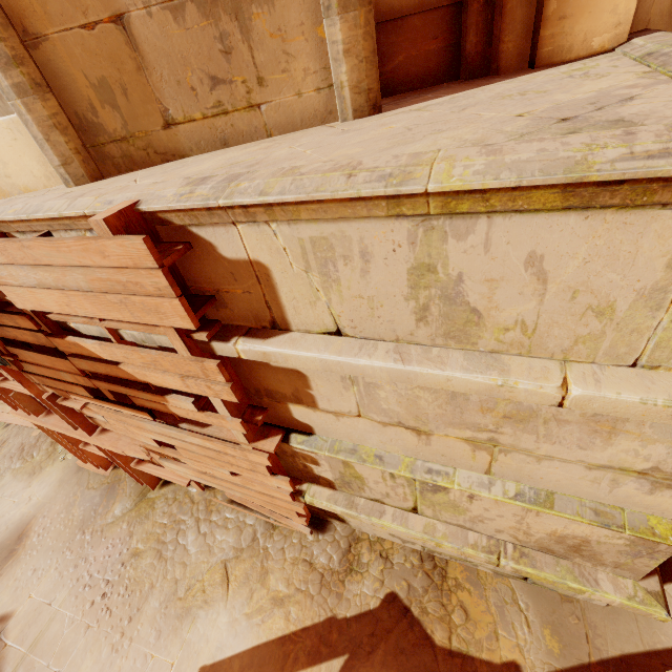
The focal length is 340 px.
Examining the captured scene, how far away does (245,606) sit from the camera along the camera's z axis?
399 centimetres

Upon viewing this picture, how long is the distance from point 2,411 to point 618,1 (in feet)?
45.0

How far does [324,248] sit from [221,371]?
117 centimetres

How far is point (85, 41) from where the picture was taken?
244 centimetres

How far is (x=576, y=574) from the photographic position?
2.68 m

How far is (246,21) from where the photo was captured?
2428mm

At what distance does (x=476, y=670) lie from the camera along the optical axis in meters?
3.04

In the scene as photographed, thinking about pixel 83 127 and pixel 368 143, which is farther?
pixel 83 127

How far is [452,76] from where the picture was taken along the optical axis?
10.9 ft

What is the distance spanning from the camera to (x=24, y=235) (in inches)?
102

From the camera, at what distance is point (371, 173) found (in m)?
1.39

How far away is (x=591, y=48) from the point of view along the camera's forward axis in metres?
2.89

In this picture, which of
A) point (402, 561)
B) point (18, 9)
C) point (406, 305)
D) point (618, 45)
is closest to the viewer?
point (406, 305)

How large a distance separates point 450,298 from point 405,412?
1017 millimetres

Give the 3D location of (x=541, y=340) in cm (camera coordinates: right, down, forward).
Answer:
(96, 2, 158)

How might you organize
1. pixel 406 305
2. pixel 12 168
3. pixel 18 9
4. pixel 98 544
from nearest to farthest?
1. pixel 406 305
2. pixel 18 9
3. pixel 12 168
4. pixel 98 544

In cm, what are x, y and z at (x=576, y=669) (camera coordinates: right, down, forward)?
(205, 284, 287)

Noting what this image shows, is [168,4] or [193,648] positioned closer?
[168,4]

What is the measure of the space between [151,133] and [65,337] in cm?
189

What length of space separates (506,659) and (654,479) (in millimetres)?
2412

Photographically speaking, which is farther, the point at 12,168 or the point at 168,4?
the point at 12,168

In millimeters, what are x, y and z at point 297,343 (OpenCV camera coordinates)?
(-238, 49, 2090)

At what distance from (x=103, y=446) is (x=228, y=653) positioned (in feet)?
9.62
